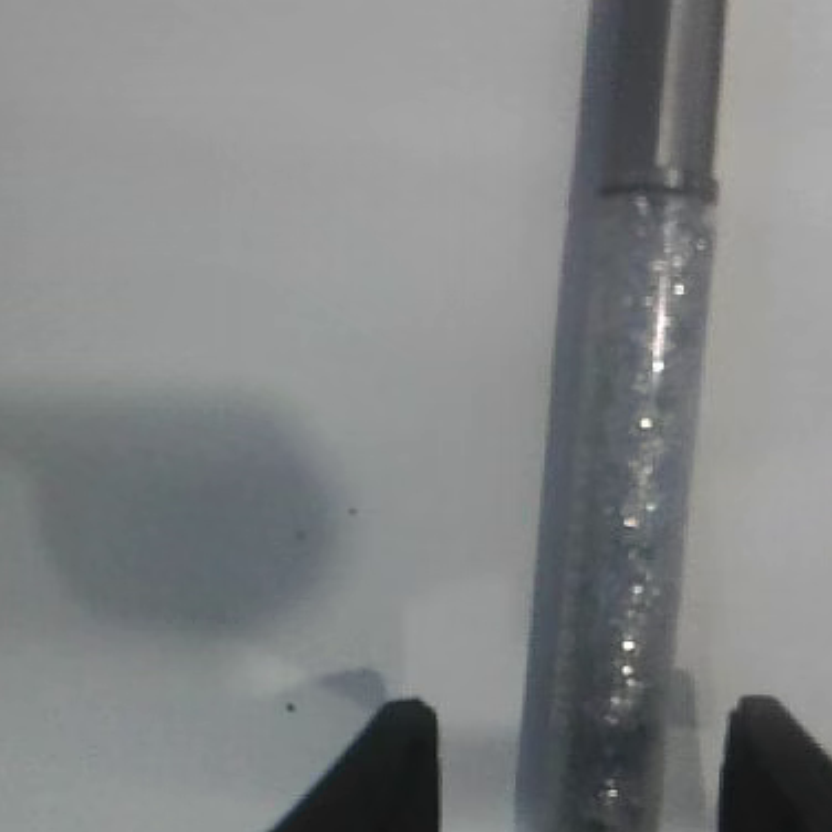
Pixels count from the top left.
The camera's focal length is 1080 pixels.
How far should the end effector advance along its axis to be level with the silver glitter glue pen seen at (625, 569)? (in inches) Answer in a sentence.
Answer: The forward offset of the silver glitter glue pen seen at (625, 569) from the gripper's fingertips along the gripper's pointing direction is 0.7 inches.
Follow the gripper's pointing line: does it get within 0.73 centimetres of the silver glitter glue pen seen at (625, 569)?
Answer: no
